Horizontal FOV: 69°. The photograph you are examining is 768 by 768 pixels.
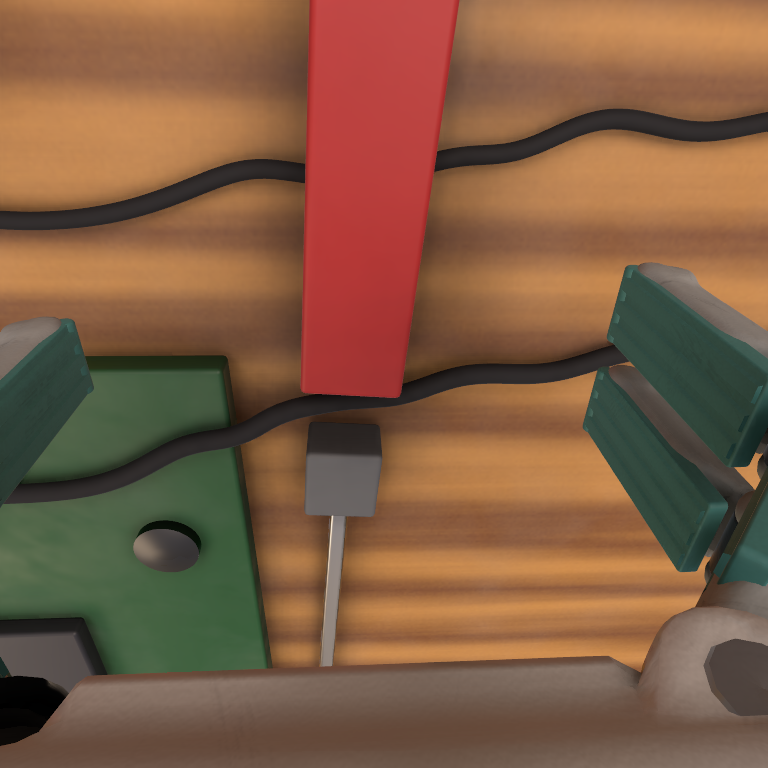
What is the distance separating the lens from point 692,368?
0.099m

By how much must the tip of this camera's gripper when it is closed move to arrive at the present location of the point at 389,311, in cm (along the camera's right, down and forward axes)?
(1.0, -1.5, 4.3)

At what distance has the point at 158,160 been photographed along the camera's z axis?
176mm

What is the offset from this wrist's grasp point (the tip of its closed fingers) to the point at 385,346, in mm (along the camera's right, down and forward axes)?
(8, -5, 50)

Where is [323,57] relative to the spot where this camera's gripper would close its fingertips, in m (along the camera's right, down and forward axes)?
(-0.007, -0.071, 0.003)

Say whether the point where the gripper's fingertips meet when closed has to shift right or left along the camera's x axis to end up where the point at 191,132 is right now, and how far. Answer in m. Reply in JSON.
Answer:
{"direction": "left", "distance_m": 0.052}

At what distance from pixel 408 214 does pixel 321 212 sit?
0.024 metres

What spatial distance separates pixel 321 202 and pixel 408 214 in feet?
0.081

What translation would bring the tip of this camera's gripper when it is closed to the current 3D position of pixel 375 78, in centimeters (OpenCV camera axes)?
(0.6, -6.8, 0.7)

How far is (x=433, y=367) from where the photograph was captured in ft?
0.731

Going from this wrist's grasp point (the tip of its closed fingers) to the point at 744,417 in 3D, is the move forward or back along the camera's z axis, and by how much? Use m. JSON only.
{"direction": "back", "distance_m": 0.044}

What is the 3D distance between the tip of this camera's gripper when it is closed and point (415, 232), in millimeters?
50

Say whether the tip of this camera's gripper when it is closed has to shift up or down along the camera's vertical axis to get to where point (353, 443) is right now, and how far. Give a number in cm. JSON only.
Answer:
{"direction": "down", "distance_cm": 3.1}

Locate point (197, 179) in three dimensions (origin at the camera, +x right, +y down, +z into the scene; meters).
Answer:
(-0.059, -0.065, 0.175)

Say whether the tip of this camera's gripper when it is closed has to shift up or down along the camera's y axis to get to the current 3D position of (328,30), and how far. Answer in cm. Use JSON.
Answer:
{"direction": "up", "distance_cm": 7.6}

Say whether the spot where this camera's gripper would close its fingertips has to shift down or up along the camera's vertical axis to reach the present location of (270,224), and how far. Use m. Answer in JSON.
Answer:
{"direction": "up", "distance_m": 0.047}

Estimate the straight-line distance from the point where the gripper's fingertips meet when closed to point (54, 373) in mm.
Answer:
62

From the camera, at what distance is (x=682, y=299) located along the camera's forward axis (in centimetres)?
10.5

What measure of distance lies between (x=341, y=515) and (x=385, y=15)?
0.581ft

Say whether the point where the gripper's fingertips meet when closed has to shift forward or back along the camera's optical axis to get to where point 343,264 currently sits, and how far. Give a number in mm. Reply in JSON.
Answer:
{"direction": "forward", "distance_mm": 34}
